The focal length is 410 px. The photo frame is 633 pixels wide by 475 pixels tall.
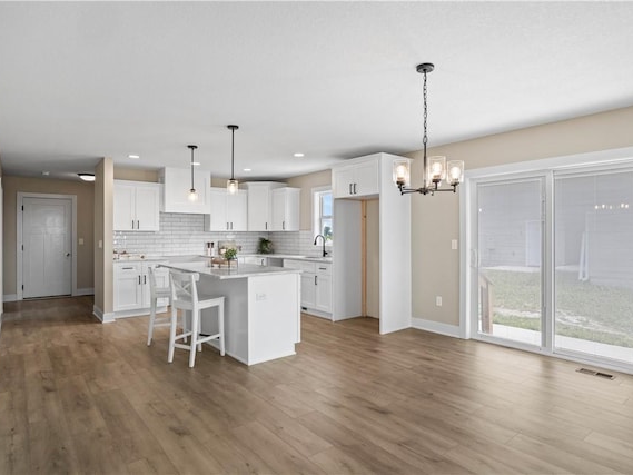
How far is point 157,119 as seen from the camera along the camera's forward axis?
4175 millimetres

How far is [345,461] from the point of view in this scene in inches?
93.1

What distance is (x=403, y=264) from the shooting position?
559 cm

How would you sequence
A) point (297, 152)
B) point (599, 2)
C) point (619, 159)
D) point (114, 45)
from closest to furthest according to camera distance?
point (599, 2), point (114, 45), point (619, 159), point (297, 152)

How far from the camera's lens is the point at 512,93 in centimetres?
337

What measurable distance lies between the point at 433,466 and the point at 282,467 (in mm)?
848

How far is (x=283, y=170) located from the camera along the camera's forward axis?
731cm

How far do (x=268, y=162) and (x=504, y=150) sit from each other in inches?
137

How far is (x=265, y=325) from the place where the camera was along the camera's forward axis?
425 centimetres

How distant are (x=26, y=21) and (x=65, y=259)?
7.66 meters

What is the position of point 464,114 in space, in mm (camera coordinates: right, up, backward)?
(1430, 1193, -3938)

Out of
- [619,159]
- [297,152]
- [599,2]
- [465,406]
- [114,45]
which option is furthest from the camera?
[297,152]

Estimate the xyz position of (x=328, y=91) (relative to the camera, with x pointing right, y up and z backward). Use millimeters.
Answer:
(101, 1189, -3352)

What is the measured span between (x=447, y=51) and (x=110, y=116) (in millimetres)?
3207

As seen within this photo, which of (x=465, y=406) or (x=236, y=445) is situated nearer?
(x=236, y=445)

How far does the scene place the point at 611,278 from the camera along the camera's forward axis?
3894 mm

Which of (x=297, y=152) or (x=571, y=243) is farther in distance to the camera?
(x=297, y=152)

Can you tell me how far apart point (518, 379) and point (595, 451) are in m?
1.19

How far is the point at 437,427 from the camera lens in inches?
108

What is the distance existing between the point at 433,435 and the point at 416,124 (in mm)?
3000

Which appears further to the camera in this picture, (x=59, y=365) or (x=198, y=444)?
(x=59, y=365)

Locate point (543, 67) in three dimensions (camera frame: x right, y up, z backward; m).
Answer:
(1.58, 1.19, -2.83)

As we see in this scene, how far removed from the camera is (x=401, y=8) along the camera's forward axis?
2.11 metres
